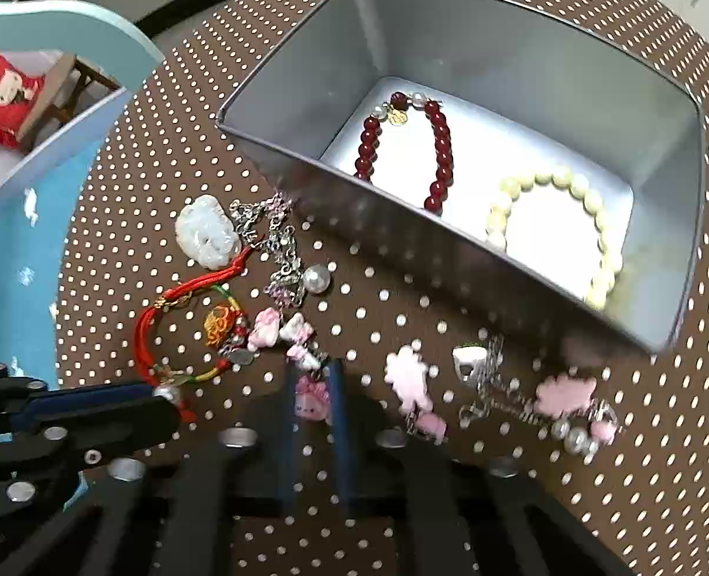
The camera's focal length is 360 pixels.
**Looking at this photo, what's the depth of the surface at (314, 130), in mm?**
141 mm

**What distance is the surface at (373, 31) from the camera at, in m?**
0.129 m

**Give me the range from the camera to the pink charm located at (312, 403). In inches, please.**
5.1 in

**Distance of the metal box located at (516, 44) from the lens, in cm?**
10.1 cm

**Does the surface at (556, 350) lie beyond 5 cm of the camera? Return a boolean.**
true

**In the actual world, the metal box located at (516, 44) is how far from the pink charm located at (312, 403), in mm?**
154 mm

